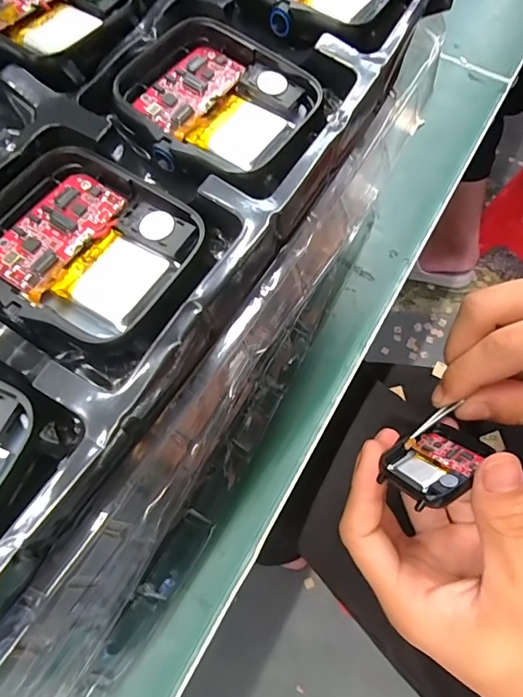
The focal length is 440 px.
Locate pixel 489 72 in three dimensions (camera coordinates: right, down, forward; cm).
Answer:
(14.5, -17.5, 28.0)

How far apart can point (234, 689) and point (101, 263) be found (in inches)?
33.95

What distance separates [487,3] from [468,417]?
0.290 metres

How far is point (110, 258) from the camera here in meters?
0.095

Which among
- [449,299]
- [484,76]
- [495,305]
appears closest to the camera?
[495,305]

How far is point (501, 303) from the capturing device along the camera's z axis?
0.671 feet

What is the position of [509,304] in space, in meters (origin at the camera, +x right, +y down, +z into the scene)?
(0.114, -0.020, 0.203)

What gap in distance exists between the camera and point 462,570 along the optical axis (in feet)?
0.710

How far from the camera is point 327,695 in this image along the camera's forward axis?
731 millimetres

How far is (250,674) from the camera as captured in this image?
74.2 centimetres

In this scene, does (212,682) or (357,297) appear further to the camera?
(212,682)

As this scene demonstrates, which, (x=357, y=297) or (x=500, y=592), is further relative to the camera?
(x=357, y=297)

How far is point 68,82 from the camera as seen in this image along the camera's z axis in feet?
0.353

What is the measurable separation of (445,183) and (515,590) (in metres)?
0.203

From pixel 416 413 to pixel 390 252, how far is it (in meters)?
0.147

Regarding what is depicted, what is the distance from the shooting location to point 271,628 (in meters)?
0.774

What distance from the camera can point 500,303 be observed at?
0.671 ft

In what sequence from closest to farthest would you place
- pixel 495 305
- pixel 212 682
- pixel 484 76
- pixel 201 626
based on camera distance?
pixel 201 626 → pixel 495 305 → pixel 484 76 → pixel 212 682

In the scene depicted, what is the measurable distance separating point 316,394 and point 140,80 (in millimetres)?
141

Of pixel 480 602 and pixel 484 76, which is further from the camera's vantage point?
pixel 484 76

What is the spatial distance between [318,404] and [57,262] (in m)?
0.137

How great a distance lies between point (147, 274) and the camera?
9.4cm

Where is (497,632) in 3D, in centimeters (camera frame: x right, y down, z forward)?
(9.3, 11.2, 17.4)
